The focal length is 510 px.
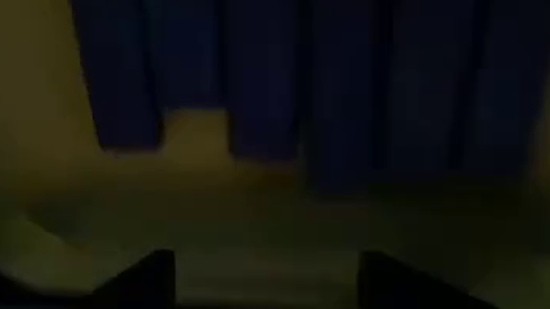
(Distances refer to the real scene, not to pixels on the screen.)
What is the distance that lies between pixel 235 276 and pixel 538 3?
0.104 meters

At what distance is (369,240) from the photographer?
15.3cm

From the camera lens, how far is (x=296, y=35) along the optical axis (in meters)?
0.121

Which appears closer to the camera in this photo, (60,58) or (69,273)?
(60,58)

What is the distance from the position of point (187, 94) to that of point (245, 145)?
0.067ft

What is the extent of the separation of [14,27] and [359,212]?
0.359 ft

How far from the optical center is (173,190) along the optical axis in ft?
0.539

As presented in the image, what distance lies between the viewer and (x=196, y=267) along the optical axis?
15.7 cm

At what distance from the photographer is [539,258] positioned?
0.470 ft

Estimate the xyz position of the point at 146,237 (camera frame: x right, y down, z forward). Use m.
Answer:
(-0.042, 0.027, 0.161)

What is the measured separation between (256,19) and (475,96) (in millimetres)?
54

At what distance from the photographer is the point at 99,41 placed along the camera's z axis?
0.120 meters

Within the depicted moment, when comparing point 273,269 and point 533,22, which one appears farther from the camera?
point 273,269

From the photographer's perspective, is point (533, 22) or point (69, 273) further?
point (69, 273)

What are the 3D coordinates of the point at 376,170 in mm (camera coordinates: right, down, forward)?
(26, 4, 138)

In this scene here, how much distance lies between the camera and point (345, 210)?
0.522 ft

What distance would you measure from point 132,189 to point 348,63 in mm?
83

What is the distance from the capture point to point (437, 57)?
0.122m

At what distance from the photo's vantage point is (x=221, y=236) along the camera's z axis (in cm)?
16.0

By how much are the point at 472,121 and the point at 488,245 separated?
1.53 inches

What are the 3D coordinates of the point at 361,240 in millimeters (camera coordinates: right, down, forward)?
(25, 26, 154)
